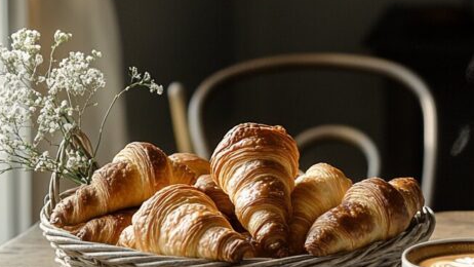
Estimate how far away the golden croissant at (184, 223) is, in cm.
109.0
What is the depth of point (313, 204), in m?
1.185
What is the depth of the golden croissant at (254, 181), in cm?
117.4
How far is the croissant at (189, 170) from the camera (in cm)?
130.5
